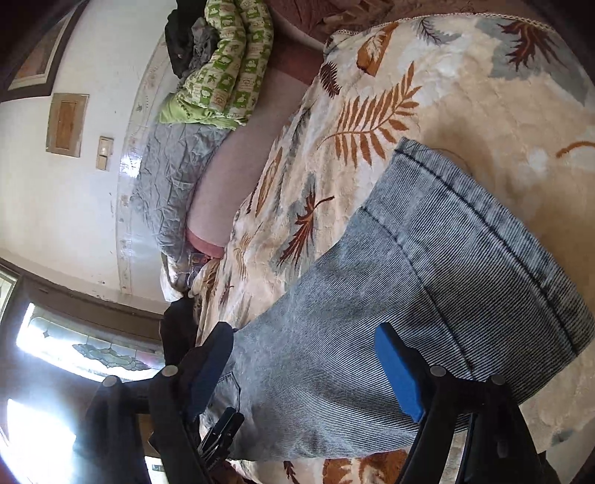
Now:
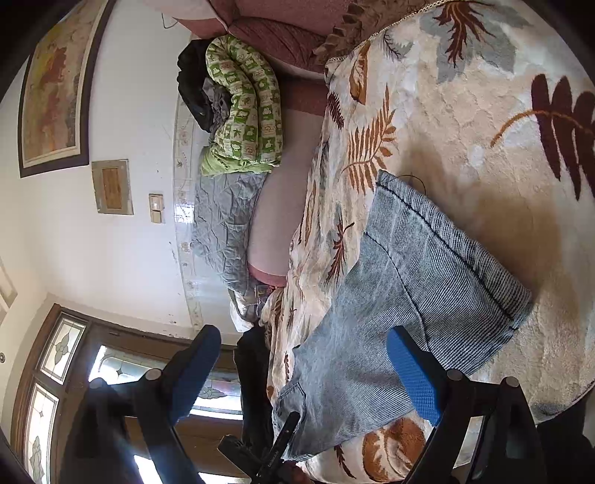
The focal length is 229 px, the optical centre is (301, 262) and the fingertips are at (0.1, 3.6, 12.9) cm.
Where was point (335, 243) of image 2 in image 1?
[300, 217]
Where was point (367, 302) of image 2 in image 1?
[349, 297]
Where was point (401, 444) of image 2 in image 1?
[383, 472]
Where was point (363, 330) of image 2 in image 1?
[343, 333]
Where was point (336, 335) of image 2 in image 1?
[292, 329]
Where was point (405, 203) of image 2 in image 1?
[444, 182]
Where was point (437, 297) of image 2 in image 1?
[481, 310]
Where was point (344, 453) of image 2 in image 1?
[294, 467]
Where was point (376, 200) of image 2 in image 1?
[392, 170]
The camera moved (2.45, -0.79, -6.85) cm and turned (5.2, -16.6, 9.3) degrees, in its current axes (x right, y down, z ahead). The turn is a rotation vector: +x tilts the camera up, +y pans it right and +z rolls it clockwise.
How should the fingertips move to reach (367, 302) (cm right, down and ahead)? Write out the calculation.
Match in image 1: (349, 297)
Lens distortion: small
Without the rotation = (349, 297) rotated by (-5.2, 16.6, -9.3) degrees = (434, 309)
Disparity in x = 434 - 367 = 67 px
Pixels from centre = 434 - 301 = 133 px
Depth = (focal length * move right - pixels from centre * move ahead) / disparity = (229 * 2.45 - 133 * (-6.85)) / 67 = (561.05 - (-911.05)) / 67 = 1472.1 / 67 = 22.0 cm
Right of the camera ~ 6.5 cm
Down from the camera ~ 3.9 cm
From the fingertips = (right, down, depth) - fingertips = (6.5, 3.9, 22.0) - (0.1, 3.6, 12.9) = (6.4, 0.3, 9.1) cm
Between the fingers? no
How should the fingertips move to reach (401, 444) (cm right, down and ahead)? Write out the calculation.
Match in image 1: (383, 472)
Lens distortion: too large to triangulate
Depth ~ 13.6 cm
Right of the camera ~ 8.5 cm
Down from the camera ~ 15.6 cm
From the fingertips = (right, down, depth) - fingertips = (8.5, 15.6, 13.6) - (0.1, 3.6, 12.9) = (8.4, 12.0, 0.7) cm
Between the fingers? no
